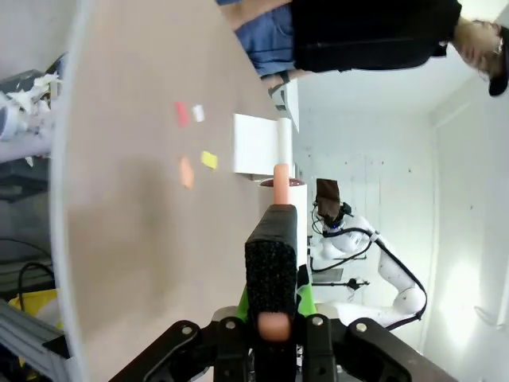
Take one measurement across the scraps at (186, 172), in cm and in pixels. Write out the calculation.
Actual size ~ 3.5 cm
Edges: (186, 157), (186, 188)
Size in the image = 188 - 157 = 31 px
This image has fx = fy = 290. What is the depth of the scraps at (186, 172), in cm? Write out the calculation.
Distance = focal length * actual size / size in the image = 290 * 3.5 / 31 = 32.7 cm
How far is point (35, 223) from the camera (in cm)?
80.0
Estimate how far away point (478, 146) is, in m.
2.32
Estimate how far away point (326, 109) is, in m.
4.01
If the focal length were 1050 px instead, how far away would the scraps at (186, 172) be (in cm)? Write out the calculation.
Distance = focal length * actual size / size in the image = 1050 * 3.5 / 31 = 118.5 cm
